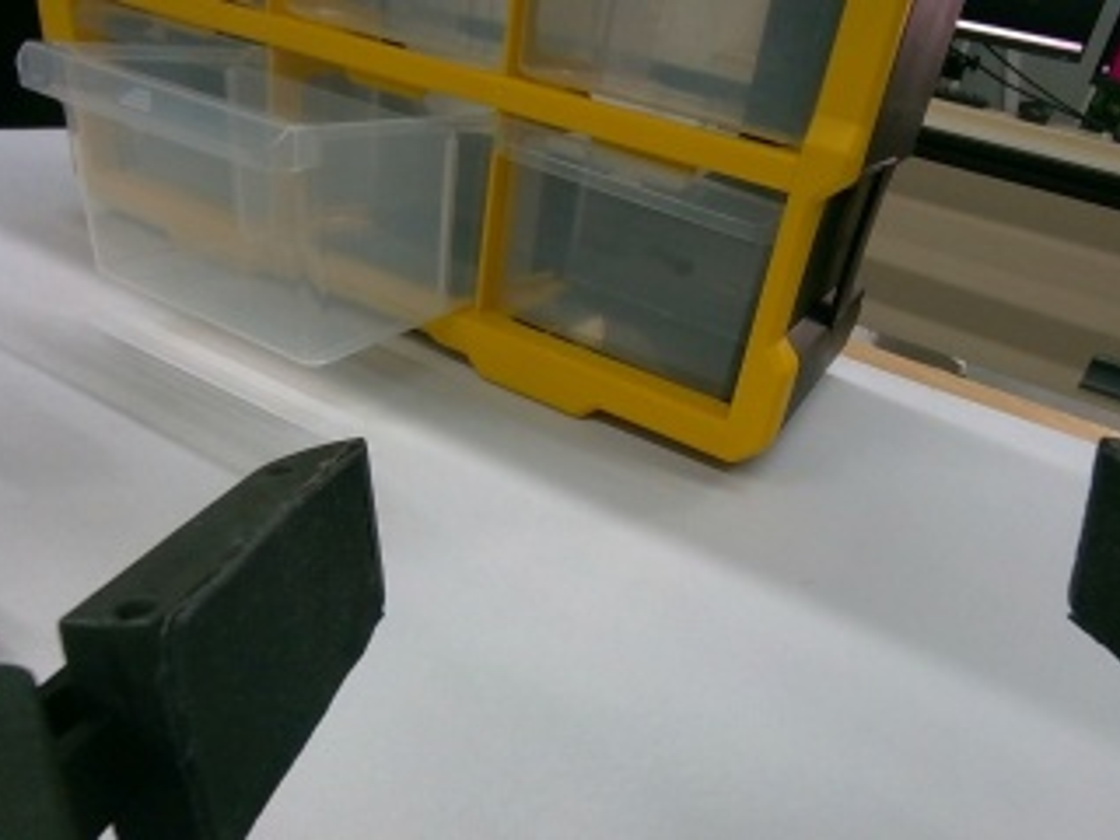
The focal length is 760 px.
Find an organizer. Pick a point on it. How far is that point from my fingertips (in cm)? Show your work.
Where the fingertips would meet: at (720, 463), depth ≈ 11.2 cm
Organizer: at (565, 183), depth ≈ 29.1 cm
Forward = object depth - fingertip depth = 29.1 - 11.2 = 17.9 cm
Right of the fingertips ≈ -4.5 cm
Down from the fingertips ≈ -9.7 cm
Distance = √(forward² + right² + down²) = √(17.9² + (-4.5)² + (-9.7)²) = 20.9 cm
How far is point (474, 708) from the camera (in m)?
0.18
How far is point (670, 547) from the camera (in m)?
0.25
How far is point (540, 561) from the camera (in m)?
0.23
